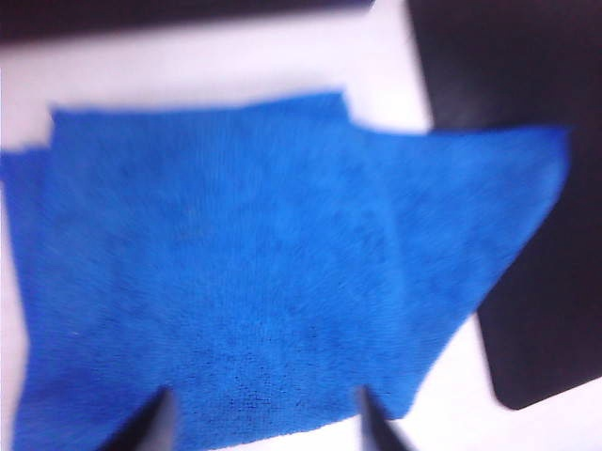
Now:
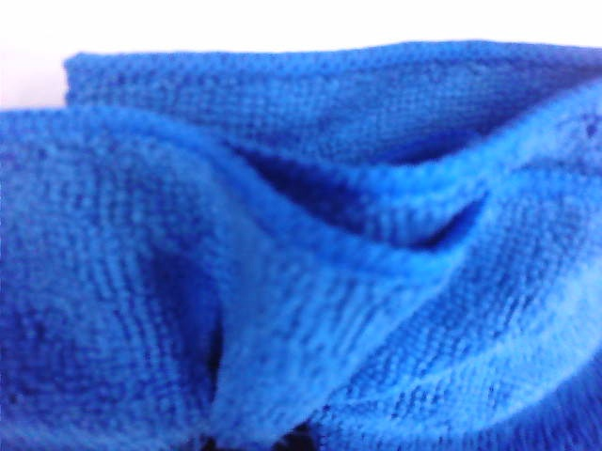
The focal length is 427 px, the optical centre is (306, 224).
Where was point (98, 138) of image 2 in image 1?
out of view
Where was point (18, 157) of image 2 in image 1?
out of view
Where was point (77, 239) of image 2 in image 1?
out of view
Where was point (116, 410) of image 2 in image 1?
out of view
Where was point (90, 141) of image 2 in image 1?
out of view
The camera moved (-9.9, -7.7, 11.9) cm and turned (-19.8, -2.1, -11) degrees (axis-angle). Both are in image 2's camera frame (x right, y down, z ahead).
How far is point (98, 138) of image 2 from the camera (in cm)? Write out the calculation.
Match in image 1: out of view, so can't triangulate
Estimated depth ≈ 6.2 cm
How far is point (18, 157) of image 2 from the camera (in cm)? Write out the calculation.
Match in image 1: out of view, so can't triangulate
Estimated depth ≈ 6.2 cm
